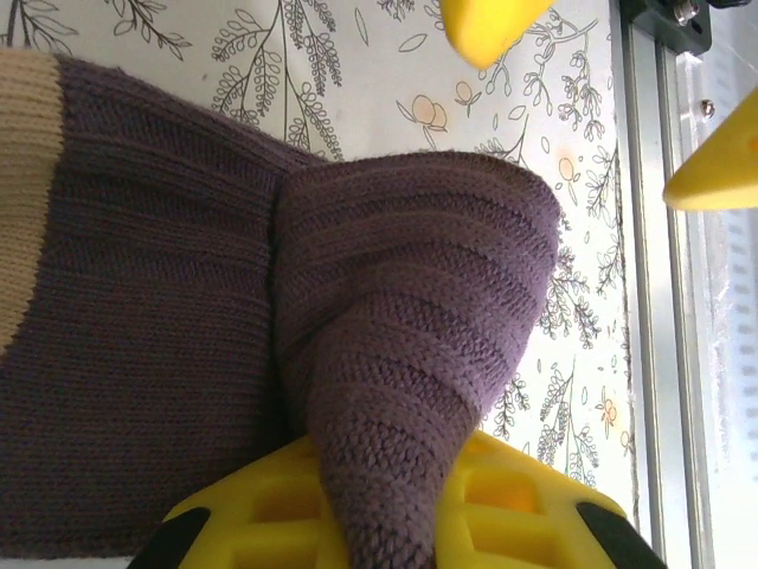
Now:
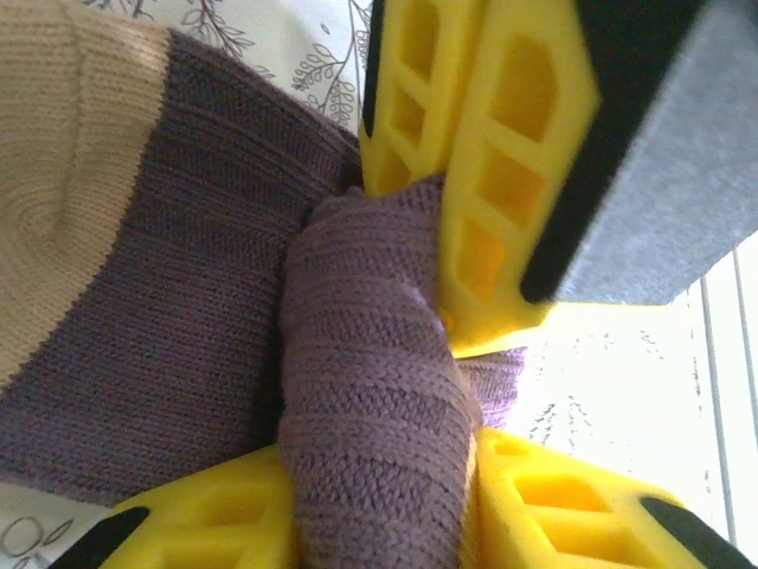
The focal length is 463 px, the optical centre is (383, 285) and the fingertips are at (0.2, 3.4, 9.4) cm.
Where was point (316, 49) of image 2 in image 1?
[239, 15]
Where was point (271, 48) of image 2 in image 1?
[188, 12]
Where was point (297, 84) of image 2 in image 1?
[217, 54]
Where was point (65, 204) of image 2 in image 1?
out of view
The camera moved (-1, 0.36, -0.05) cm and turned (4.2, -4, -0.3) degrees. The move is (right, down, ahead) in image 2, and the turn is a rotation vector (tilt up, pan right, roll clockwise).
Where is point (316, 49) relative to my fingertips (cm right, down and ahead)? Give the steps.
In image 1: (239, 15)
Lens distortion: small
Corrected for the turn = (239, 15) rotated by (-4.2, 4, 0.3) degrees = (280, 62)
Shift in x = 280 − 316 = -36 px
Pixels from centre = 280 − 383 = -103 px
Depth = (focal length × move right − pixels from centre × move ahead) ÷ shift = (463 × (-1) − (-103) × (-0.05)) ÷ (-36) = (-463 − 5.15) ÷ (-36) = -468.15 ÷ (-36) = 13.0 cm
Right of the camera = (x − centre x) × depth ÷ focal length = (316 − 383) × 13.0 ÷ 463 = -1.9 cm
Down from the camera = (y − centre y) × depth ÷ focal length = (49 − 285) × 13.0 ÷ 463 = -6.6 cm
Offset = (right, down, depth) − fingertips = (-1.9, -6.6, 13.0) − (0.2, 3.4, 9.4) = (-2.1, -10.0, 3.6) cm
Between the fingers? no
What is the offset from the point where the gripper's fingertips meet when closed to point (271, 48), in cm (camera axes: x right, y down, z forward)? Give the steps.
In image 1: (188, 12)
Lens distortion: small
Corrected for the turn = (188, 12) rotated by (-4.2, 4, 0.3) degrees = (233, 61)
Shift in x = 233 − 271 = -38 px
Pixels from centre = 233 − 383 = -150 px
Depth = (focal length × move right − pixels from centre × move ahead) ÷ shift = (463 × (-1) − (-150) × (-0.05)) ÷ (-38) = (-463 − 7.5) ÷ (-38) = -470.5 ÷ (-38) = 12.4 cm
Right of the camera = (x − centre x) × depth ÷ focal length = (271 − 383) × 12.4 ÷ 463 = -3.0 cm
Down from the camera = (y − centre y) × depth ÷ focal length = (48 − 285) × 12.4 ÷ 463 = -6.3 cm
Offset = (right, down, depth) − fingertips = (-3.0, -6.3, 12.4) − (0.2, 3.4, 9.4) = (-3.2, -9.7, 3.0) cm
Between the fingers? no
